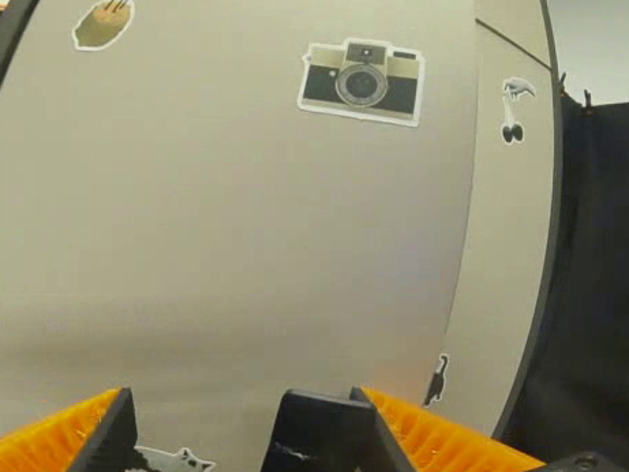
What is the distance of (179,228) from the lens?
0.17m

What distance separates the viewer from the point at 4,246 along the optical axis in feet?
0.56

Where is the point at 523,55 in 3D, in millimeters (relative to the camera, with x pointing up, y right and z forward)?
(212, 236, 398)

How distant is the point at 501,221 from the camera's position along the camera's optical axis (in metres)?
0.37

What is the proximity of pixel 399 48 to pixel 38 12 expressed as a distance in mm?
203

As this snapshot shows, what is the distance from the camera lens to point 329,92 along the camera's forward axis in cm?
17.4

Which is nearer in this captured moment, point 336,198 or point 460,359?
point 336,198

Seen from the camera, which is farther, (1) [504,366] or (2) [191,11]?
(1) [504,366]

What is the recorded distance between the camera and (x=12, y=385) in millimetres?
165

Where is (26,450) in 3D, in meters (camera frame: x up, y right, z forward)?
(-0.069, -0.073, 0.085)

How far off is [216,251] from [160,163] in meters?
0.05

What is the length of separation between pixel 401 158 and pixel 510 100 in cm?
28.7

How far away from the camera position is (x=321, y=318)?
16.7 centimetres

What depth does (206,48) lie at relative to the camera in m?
0.18

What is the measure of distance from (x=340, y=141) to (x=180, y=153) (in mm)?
67

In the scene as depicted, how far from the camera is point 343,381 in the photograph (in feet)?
0.54

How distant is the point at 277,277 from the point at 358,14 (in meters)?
0.14

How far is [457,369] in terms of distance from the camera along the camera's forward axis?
35.6cm

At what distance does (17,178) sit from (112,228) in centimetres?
6.3

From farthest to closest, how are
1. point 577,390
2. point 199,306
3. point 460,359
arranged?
point 577,390 → point 460,359 → point 199,306

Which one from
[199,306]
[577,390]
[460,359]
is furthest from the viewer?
[577,390]

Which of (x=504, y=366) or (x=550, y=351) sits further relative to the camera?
(x=550, y=351)

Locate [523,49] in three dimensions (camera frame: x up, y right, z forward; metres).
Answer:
(0.222, 0.240, 0.402)
